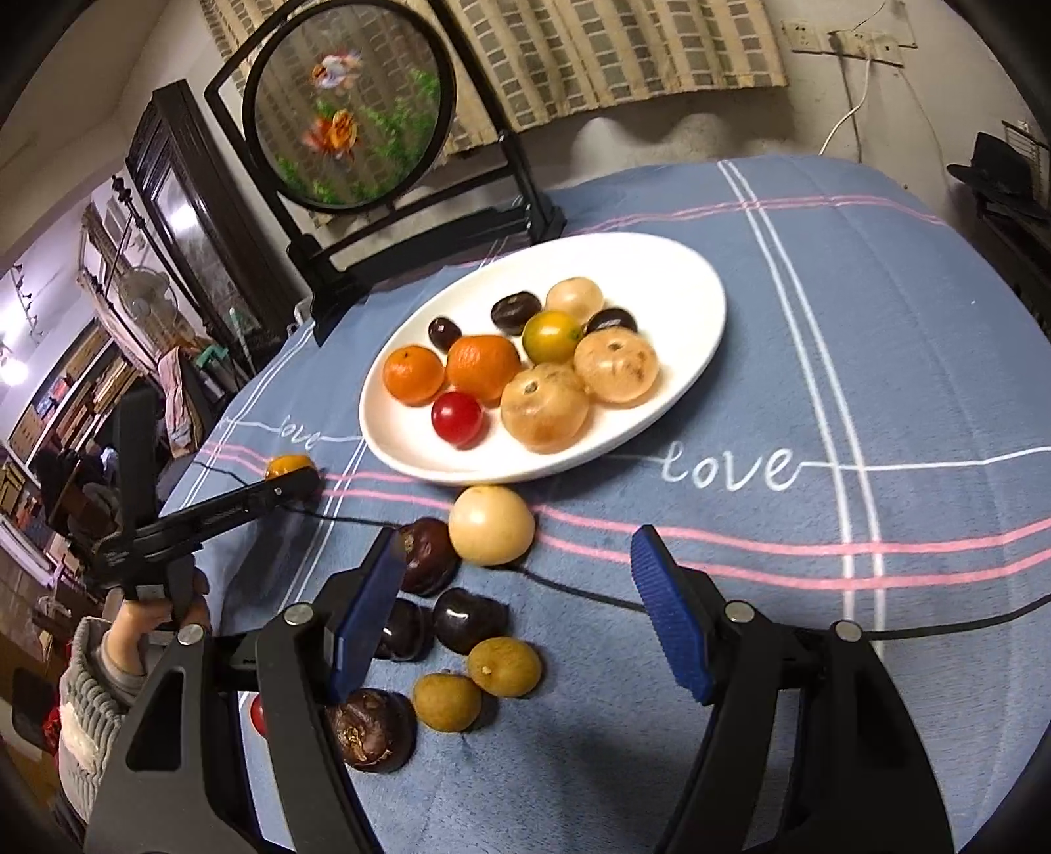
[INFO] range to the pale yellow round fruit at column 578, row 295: 10.4 in
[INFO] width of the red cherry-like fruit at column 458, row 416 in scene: 1.2 in
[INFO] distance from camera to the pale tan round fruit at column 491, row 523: 6.7 in
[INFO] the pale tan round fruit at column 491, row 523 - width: 1.5 in
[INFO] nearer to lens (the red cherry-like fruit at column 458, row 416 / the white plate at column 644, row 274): the red cherry-like fruit
